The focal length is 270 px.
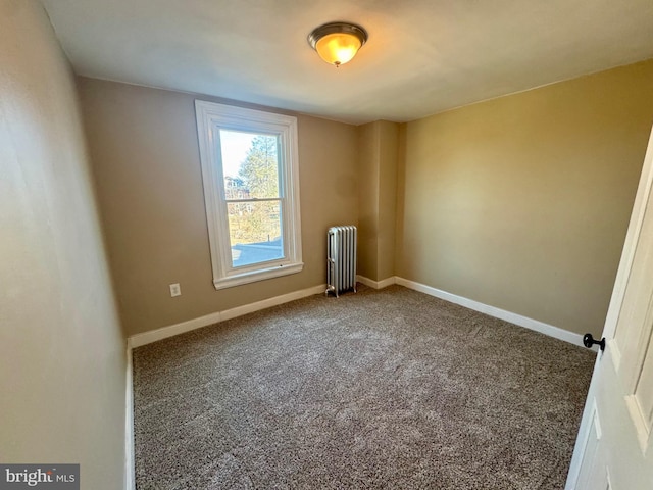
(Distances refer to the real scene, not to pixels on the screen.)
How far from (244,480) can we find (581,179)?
3.12 metres

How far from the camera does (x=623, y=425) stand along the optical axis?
658mm

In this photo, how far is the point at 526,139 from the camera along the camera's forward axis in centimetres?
247

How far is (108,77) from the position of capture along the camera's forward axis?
2031 millimetres

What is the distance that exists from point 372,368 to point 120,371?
5.64ft

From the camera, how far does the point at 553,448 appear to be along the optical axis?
144cm

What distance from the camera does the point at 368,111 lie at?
3008 millimetres

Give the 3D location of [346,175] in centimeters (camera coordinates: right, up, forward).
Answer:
(26, 93, 361)

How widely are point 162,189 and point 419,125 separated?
2915mm

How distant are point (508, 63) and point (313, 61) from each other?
4.47 ft

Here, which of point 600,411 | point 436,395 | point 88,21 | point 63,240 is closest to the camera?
point 600,411

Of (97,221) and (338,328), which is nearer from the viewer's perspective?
(97,221)

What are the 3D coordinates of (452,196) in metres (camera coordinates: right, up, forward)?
(1.45, 0.56, 3.12)

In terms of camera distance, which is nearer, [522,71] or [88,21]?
[88,21]

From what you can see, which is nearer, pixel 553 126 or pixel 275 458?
pixel 275 458

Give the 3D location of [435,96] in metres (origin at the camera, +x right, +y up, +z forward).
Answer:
(1.02, 1.39, 2.55)

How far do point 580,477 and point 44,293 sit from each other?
180cm

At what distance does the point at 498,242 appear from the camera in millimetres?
2803

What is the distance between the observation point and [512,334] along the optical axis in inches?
101

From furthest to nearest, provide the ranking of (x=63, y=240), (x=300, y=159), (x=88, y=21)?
1. (x=300, y=159)
2. (x=88, y=21)
3. (x=63, y=240)

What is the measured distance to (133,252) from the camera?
2.34 meters

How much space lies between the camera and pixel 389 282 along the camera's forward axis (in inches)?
154

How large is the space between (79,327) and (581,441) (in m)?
1.90
